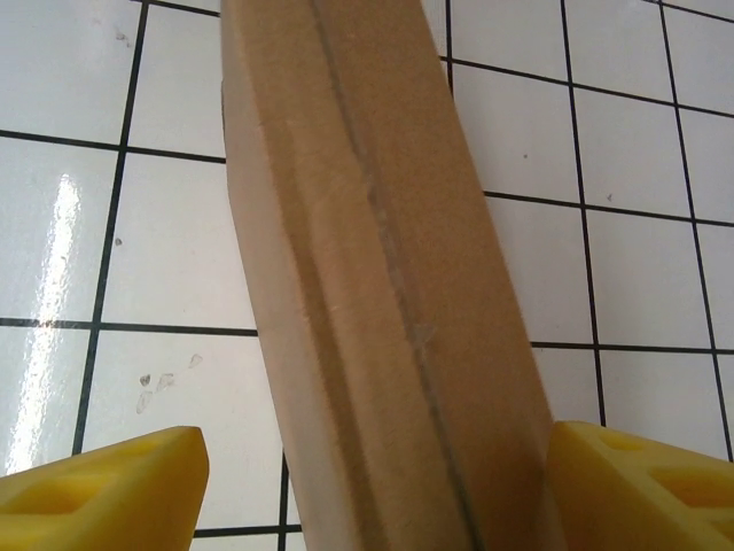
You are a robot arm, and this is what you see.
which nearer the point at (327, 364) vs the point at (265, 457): the point at (327, 364)
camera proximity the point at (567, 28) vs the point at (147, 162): the point at (147, 162)
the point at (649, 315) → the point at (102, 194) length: 357 mm
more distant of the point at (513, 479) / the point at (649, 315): the point at (649, 315)
